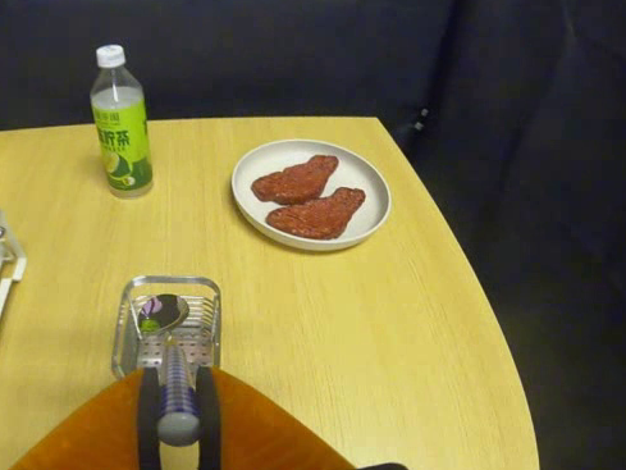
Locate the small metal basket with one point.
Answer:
[128, 332]

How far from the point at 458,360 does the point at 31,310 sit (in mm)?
446

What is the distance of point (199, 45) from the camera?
629mm

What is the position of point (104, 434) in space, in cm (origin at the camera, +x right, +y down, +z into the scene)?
(-4.9, 6.2, 8.8)

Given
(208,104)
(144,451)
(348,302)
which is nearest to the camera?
(144,451)

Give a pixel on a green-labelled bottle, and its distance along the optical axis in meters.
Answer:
[122,127], 0.415 meters

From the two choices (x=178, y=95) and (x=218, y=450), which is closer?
(x=218, y=450)

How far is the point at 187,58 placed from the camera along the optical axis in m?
0.640

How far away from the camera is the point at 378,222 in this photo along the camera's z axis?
0.492 m

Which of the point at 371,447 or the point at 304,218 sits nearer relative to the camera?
the point at 371,447

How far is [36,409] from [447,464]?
1.235 feet

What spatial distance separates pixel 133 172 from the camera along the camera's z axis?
0.468 meters

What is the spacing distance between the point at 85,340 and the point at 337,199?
1.121ft

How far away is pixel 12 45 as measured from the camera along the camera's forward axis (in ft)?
1.607

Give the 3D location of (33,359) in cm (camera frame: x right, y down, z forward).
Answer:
(-24.8, 14.2, 31.2)

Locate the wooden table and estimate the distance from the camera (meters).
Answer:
[377,345], 0.408 meters

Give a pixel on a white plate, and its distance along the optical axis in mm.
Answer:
(310, 194), 526 mm

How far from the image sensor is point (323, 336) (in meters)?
0.404

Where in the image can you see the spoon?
(178, 395)

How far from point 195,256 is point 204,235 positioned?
1.49 inches

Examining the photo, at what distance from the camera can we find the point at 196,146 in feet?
1.948

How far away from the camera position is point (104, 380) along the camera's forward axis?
0.317m
